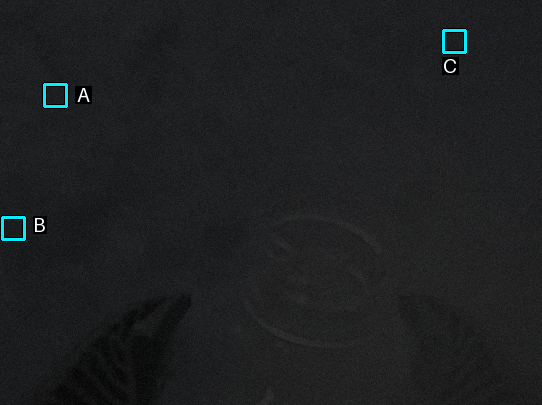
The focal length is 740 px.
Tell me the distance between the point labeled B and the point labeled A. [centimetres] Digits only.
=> 5.5
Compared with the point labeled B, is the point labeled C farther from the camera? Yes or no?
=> Yes.
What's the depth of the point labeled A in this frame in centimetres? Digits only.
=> 28.9
